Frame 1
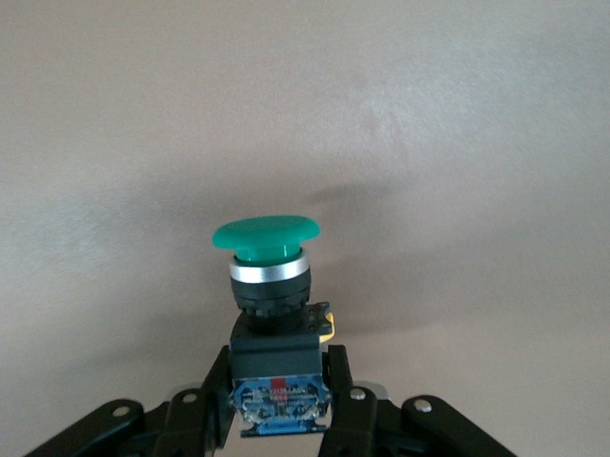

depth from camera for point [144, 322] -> 19.3 centimetres
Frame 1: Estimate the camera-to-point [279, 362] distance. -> 13.3 centimetres
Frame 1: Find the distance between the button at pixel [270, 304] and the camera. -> 13.3 centimetres
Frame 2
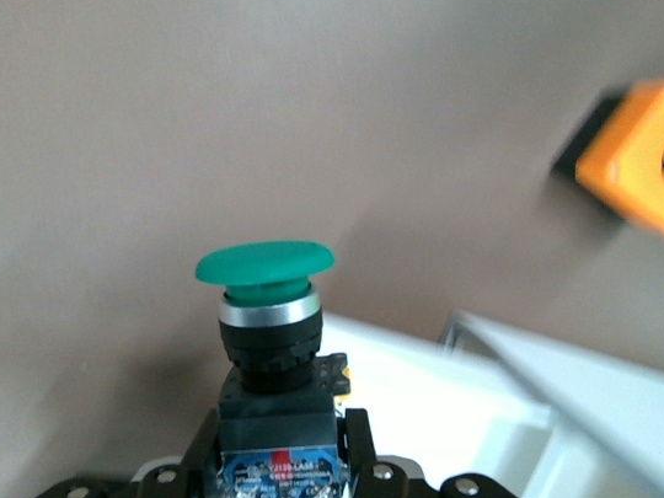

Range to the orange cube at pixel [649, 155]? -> 31.9 centimetres
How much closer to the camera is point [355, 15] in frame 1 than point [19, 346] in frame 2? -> 17.9 centimetres
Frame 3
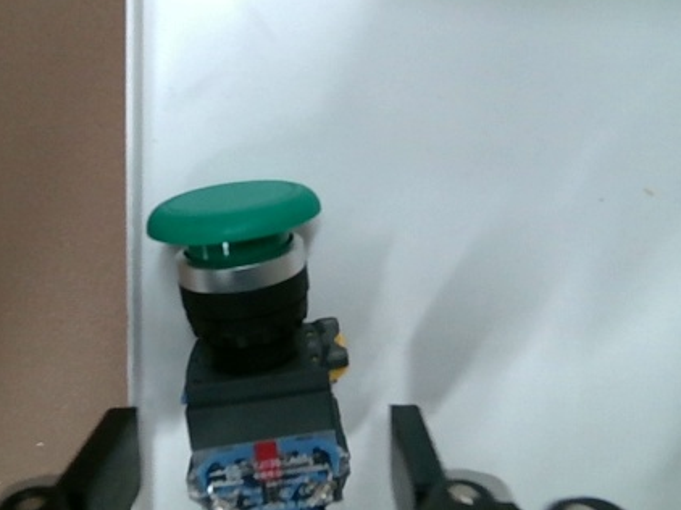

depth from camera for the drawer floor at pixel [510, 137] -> 20.9 centimetres
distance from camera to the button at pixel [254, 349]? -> 16.1 centimetres
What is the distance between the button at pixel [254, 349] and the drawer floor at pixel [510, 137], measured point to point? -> 11.2 centimetres
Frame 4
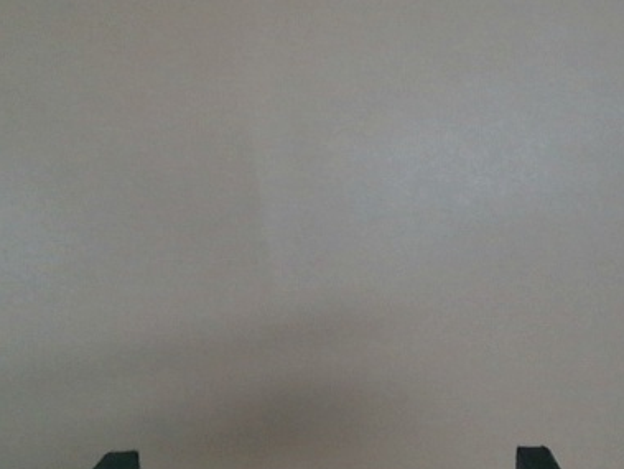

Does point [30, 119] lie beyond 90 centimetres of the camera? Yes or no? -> no
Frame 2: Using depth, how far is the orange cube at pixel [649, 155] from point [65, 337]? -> 43.0 centimetres
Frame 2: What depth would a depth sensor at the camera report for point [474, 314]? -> 39.7 centimetres
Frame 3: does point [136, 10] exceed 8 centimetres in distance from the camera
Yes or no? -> yes
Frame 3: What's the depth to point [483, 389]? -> 22.7 centimetres
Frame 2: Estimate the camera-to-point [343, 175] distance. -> 35.4 centimetres
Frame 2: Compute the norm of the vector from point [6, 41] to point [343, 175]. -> 23.7 centimetres
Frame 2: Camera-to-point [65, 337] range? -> 34.8 centimetres
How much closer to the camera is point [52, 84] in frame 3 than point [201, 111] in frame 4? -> 41.7 centimetres
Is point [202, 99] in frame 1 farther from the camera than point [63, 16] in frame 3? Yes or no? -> no
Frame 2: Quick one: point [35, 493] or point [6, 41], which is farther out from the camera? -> point [35, 493]
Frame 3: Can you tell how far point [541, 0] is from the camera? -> 20.1 centimetres
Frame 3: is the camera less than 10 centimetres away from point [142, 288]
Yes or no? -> no
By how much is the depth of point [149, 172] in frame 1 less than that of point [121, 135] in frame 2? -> 14.4 centimetres
